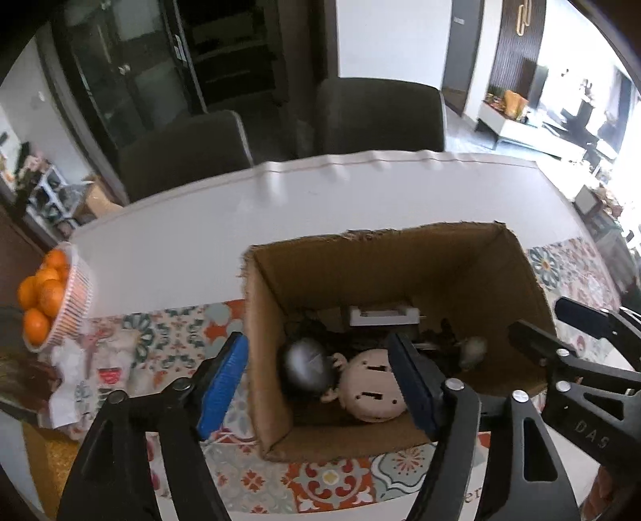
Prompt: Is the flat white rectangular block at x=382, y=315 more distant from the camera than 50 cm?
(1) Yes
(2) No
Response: 2

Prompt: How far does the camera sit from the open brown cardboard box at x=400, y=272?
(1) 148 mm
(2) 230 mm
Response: 2

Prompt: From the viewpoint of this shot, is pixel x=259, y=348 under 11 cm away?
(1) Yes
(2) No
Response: 2

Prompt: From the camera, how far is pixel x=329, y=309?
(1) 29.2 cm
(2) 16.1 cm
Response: 1

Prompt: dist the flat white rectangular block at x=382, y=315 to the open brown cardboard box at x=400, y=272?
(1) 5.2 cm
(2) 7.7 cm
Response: 1

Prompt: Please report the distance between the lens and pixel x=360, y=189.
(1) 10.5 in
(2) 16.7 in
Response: 2

